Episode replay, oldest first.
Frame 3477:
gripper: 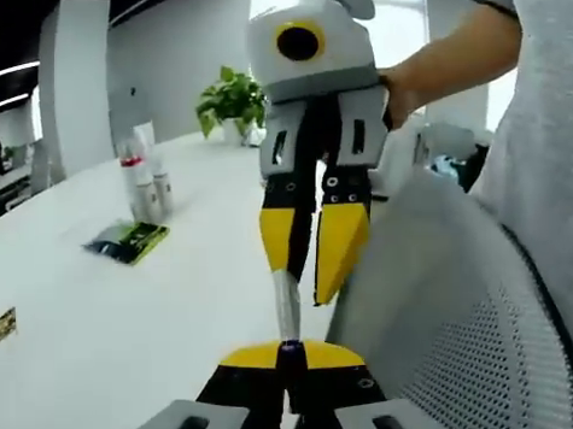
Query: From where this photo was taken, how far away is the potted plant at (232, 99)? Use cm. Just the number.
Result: 102.4
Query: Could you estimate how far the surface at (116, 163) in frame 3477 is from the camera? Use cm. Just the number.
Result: 97.0
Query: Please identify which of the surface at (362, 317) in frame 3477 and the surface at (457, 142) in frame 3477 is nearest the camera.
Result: surface at (362, 317) in frame 3477
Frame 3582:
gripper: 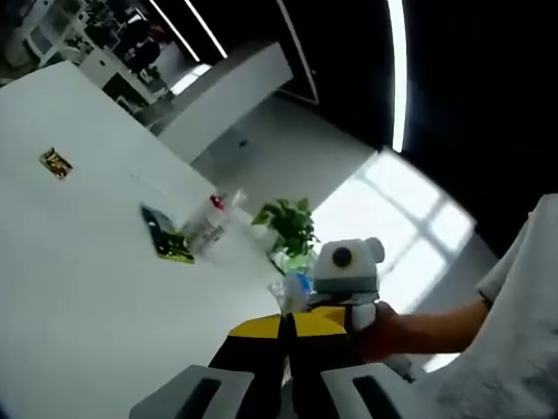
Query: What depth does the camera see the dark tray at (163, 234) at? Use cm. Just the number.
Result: 42.2
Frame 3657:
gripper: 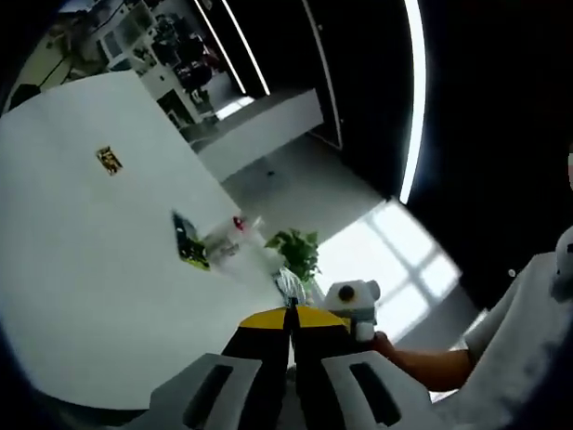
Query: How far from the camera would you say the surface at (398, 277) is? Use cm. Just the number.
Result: 223.9
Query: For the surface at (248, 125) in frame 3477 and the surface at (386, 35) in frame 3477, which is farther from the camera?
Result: surface at (386, 35) in frame 3477
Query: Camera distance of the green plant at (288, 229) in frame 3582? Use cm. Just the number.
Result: 122.1
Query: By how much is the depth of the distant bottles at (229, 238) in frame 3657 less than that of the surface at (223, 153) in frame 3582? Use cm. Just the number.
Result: 311.9
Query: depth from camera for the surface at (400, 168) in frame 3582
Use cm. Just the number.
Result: 266.8
